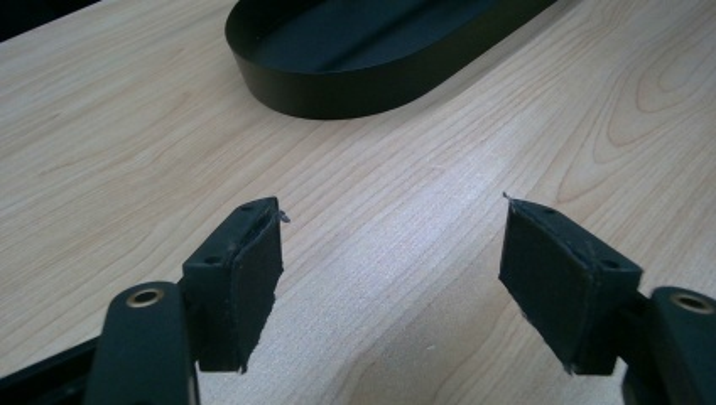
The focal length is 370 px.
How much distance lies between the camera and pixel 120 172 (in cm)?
20.4

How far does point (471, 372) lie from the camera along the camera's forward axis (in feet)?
0.399

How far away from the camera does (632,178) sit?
0.158m

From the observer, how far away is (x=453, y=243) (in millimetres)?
151

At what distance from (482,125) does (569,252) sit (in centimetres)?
12.8

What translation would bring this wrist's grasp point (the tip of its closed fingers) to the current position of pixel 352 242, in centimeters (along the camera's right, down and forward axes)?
(-1.2, 0.9, 4.5)

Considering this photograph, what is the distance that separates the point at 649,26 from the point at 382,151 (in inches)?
7.24

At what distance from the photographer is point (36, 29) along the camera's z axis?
0.335 m

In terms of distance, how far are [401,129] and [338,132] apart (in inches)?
1.34

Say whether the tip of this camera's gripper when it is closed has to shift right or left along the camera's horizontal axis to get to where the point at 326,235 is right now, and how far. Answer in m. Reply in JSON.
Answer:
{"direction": "left", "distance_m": 0.023}

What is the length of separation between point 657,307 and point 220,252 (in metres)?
0.079

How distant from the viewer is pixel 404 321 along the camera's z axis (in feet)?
0.442

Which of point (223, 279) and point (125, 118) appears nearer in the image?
point (223, 279)

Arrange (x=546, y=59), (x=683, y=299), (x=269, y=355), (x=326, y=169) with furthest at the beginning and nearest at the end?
(x=546, y=59) → (x=326, y=169) → (x=269, y=355) → (x=683, y=299)

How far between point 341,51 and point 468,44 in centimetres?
8.2

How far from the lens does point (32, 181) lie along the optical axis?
0.683 feet

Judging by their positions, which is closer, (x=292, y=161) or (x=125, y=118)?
(x=292, y=161)

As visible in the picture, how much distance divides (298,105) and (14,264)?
15.8 centimetres

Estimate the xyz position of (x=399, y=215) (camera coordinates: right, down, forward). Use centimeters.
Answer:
(1.8, 0.5, 16.3)

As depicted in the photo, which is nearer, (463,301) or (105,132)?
(463,301)

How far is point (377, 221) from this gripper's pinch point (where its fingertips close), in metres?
0.049

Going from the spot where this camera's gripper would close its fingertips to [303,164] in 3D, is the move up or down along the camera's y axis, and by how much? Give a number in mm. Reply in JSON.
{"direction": "up", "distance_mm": 27}

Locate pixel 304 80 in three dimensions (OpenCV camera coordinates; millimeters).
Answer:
(-28, -64, 191)

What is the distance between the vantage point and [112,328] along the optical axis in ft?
0.193

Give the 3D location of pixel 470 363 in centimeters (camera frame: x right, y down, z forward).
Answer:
(3.8, 5.4, 12.3)

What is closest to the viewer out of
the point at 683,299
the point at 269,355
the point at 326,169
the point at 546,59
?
the point at 683,299

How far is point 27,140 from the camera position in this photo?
0.762ft
